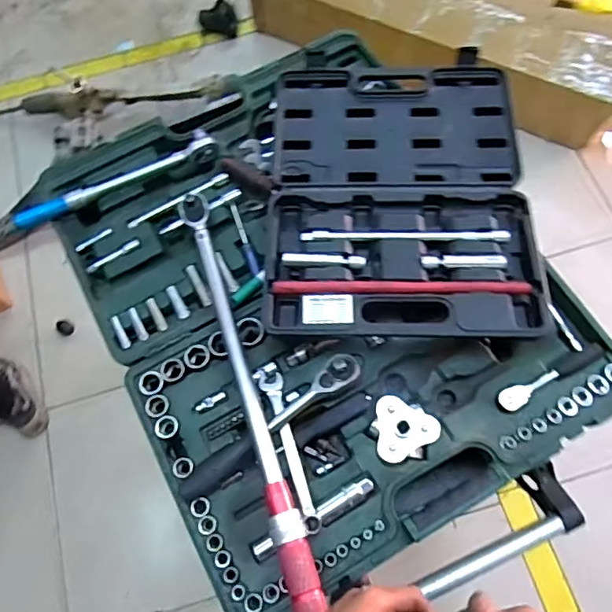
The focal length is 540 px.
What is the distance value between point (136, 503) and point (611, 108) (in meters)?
1.769

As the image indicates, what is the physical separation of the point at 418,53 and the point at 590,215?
783 millimetres

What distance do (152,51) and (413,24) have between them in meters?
0.957

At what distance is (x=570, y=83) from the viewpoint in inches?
61.79

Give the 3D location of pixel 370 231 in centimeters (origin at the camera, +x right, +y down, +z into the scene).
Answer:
(8.4, -9.6, 69.0)

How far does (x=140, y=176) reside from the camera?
2.571 ft

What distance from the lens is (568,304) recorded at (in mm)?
668

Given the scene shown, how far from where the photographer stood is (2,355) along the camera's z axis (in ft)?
5.305

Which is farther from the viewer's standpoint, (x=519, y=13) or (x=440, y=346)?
(x=519, y=13)

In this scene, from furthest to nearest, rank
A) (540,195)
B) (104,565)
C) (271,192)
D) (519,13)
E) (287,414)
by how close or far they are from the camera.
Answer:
1. (540,195)
2. (519,13)
3. (104,565)
4. (271,192)
5. (287,414)

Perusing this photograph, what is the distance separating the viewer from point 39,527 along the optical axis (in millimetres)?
1454

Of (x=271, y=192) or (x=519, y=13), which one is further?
(x=519, y=13)

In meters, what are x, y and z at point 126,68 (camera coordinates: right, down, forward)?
(-0.652, -0.863, 1.942)

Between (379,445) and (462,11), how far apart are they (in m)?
1.531

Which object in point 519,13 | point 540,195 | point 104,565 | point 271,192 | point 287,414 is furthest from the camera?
point 540,195

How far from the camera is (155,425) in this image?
0.641 metres

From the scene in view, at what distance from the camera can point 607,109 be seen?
5.167 feet

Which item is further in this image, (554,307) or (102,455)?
(102,455)

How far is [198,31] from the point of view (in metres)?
2.067

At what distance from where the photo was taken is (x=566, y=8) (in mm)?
1640

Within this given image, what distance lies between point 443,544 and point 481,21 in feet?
4.953

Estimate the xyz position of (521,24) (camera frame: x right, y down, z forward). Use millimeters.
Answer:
(641, -835, 1590)

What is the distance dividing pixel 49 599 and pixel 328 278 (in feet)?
4.248
